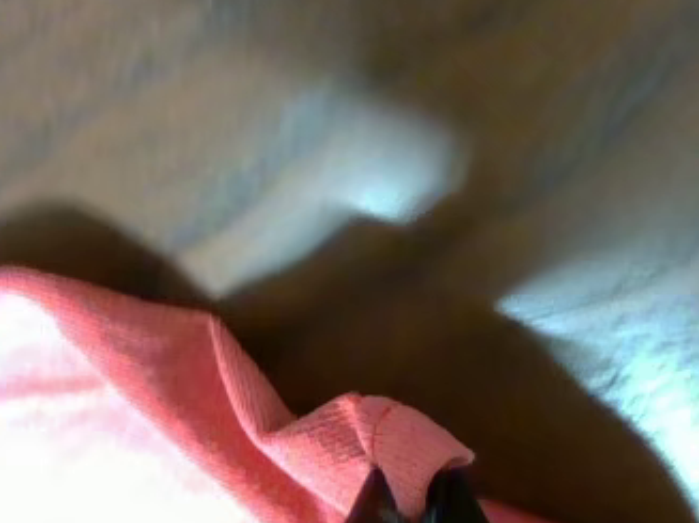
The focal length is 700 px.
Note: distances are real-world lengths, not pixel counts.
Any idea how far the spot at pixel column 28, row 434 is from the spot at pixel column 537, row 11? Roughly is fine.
My estimate is 12 centimetres.
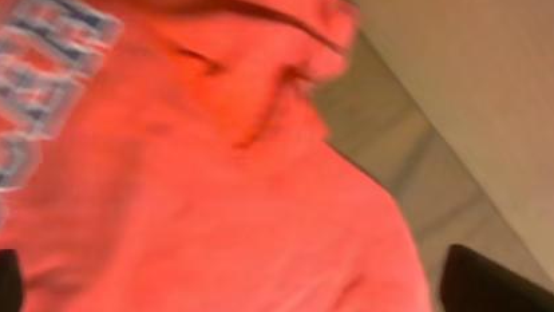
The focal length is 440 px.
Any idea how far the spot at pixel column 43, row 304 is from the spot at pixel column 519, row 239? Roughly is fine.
My estimate is 33 centimetres.
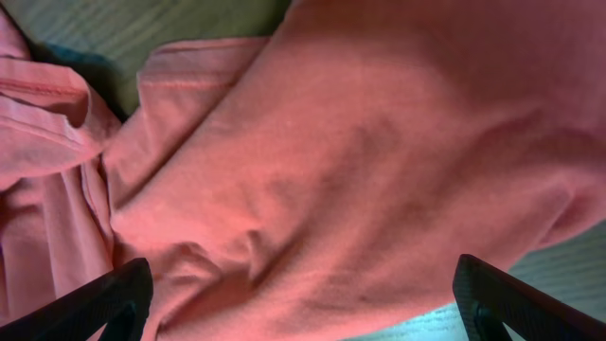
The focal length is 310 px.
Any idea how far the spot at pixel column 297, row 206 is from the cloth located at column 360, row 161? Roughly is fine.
My estimate is 4 centimetres.
